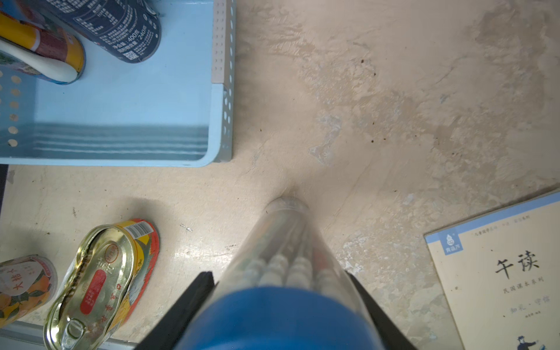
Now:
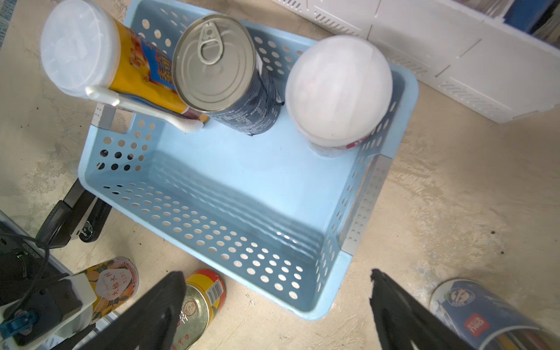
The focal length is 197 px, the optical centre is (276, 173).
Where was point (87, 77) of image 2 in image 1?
out of view
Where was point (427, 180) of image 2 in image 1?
[299, 41]
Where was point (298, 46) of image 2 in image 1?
out of view
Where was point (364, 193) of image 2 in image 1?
[215, 24]
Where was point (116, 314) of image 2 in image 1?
[43, 328]
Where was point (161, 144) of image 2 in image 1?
[39, 115]
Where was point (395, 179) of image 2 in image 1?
[274, 51]
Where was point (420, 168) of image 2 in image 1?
[291, 33]
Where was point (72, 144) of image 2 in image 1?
out of view
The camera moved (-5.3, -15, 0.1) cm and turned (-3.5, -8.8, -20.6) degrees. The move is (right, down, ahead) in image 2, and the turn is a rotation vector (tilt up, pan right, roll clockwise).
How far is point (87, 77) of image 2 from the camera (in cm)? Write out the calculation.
In image 1: out of view, so can't triangulate
Depth: about 14.5 cm
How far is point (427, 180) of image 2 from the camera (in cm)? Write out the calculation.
In image 1: (299, 41)
Lens distortion: small, but non-square pixels can throw off triangulation
Depth: about 22.5 cm
